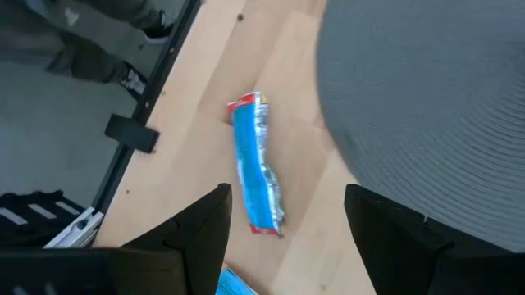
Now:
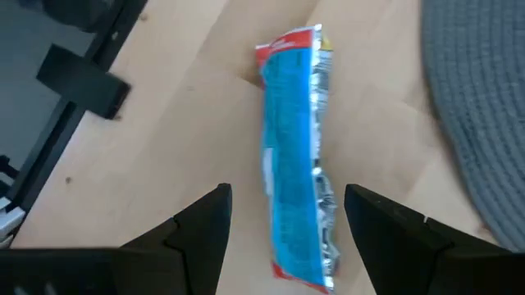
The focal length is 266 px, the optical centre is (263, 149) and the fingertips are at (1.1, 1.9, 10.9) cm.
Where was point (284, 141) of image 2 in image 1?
[246, 154]
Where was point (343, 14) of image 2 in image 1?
[273, 80]
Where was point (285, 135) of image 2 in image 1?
[246, 151]
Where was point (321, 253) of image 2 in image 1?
[271, 212]
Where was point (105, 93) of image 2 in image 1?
[145, 138]
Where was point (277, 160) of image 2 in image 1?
[244, 165]
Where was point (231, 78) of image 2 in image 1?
[216, 122]
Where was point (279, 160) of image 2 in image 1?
[244, 165]
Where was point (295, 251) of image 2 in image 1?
[258, 213]
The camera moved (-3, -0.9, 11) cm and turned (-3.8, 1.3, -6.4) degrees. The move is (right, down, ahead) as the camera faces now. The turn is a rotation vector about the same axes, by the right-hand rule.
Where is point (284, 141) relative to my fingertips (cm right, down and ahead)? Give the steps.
In image 1: (246, 154)
Lens distortion: small
Corrected for the turn = (246, 154) rotated by (3.8, -1.3, 6.4) degrees = (240, 134)
Shift in x = 240 − 284 = -44 px
Pixels from centre = 240 − 263 = -23 px
Depth = (focal length × move right − pixels from centre × move ahead) ÷ shift = (266 × (-3) − (-23) × 11) ÷ (-44) = (-798 − (-253)) ÷ (-44) = -545 ÷ (-44) = 12.4 cm
Right of the camera = (x − centre x) × depth ÷ focal length = (284 − 263) × 12.4 ÷ 266 = 1.0 cm
Down from the camera = (y − centre y) × depth ÷ focal length = (141 − 149) × 12.4 ÷ 266 = -0.4 cm
From the fingertips = (right, down, depth) − fingertips = (1.0, -0.4, 12.4) − (1.1, 1.9, 10.9) = (-0.1, -2.3, 1.5) cm
Is that point where the fingertips would close? no
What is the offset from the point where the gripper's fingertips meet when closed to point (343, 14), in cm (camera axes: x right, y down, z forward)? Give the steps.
In image 1: (273, 80)
Lens distortion: small
Corrected for the turn = (273, 80) rotated by (3.8, -1.3, 6.4) degrees = (276, 62)
Shift in x = 276 − 343 = -67 px
Pixels from centre = 276 − 263 = 13 px
Depth = (focal length × move right − pixels from centre × move ahead) ÷ shift = (266 × (-3) − 13 × 11) ÷ (-67) = (-798 − 143) ÷ (-67) = -941 ÷ (-67) = 14.0 cm
Right of the camera = (x − centre x) × depth ÷ focal length = (343 − 263) × 14.0 ÷ 266 = 4.2 cm
Down from the camera = (y − centre y) × depth ÷ focal length = (14 − 149) × 14.0 ÷ 266 = -7.1 cm
From the fingertips = (right, down, depth) − fingertips = (4.2, -7.1, 14.0) − (1.1, 1.9, 10.9) = (3.1, -9.0, 3.1) cm
Is that point where the fingertips would close? no
